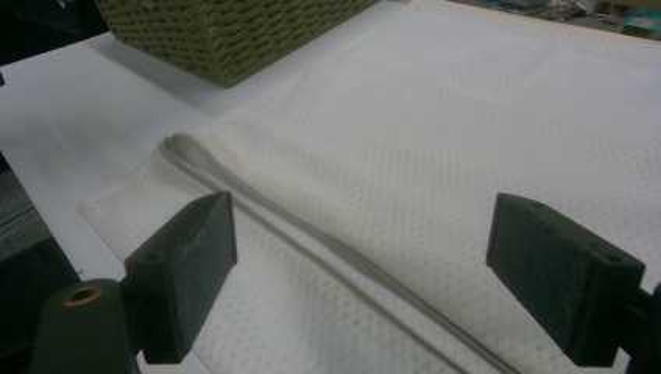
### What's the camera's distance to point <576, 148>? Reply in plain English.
26.0 centimetres.

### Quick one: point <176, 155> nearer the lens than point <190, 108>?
yes

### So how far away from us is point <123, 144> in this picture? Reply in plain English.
Approximately 31.1 centimetres.

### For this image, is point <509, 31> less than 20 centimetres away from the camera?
no

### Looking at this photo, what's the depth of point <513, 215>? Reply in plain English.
About 8.9 centimetres.

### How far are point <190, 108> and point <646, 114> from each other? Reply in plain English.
My estimate is 40.9 centimetres.

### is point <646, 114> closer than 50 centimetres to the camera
yes

